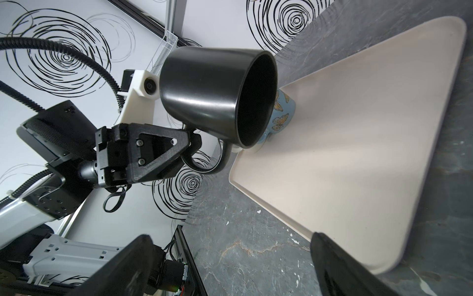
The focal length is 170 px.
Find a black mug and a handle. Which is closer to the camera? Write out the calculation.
Black mug: pixel (219, 85), depth ≈ 13.6 cm
Handle: pixel (225, 146), depth ≈ 16.5 cm
Compare the depths: 13.6 < 16.5
Closer: black mug
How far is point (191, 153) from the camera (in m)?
0.194
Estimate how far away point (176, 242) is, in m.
0.676
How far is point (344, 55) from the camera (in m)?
0.301
